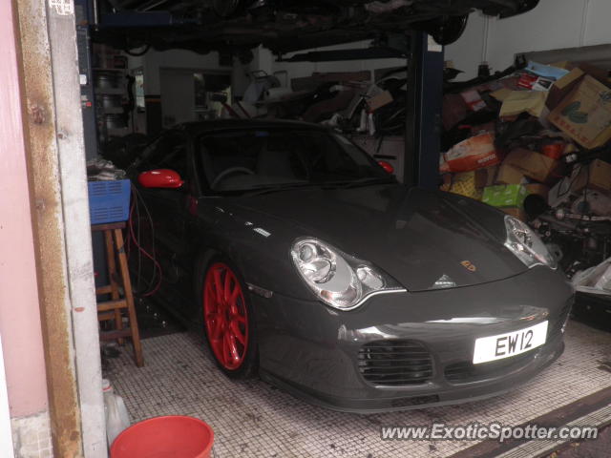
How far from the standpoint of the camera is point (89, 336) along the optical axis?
65.0 inches

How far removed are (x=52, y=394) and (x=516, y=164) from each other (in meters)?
4.20

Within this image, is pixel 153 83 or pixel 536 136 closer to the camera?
pixel 536 136

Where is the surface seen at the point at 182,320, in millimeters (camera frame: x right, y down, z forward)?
(-671, 498, 3045)

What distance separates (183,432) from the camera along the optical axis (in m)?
1.89

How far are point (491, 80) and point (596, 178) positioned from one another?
1785 millimetres

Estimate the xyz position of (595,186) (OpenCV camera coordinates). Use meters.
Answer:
(2.29, -0.34, 4.40)

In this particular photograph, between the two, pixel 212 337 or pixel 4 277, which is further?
pixel 212 337

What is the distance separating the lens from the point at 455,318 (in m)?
2.02

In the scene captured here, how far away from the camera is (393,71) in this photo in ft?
22.7

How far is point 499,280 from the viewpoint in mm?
2246

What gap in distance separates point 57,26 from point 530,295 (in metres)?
1.90

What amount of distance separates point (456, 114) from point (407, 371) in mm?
4107

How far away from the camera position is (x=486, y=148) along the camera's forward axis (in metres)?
4.97

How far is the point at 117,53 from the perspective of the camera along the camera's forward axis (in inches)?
304

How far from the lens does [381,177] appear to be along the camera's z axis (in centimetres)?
326

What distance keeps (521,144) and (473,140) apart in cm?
41

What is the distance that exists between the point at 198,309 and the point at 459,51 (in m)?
5.60

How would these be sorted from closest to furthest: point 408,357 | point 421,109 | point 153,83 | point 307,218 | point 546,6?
point 408,357 < point 307,218 < point 421,109 < point 546,6 < point 153,83

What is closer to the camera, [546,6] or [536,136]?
[536,136]

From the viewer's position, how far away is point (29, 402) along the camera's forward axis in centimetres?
166

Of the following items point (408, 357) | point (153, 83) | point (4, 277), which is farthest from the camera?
point (153, 83)

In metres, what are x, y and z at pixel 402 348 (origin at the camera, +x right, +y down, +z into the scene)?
(0.35, 0.43, 2.01)
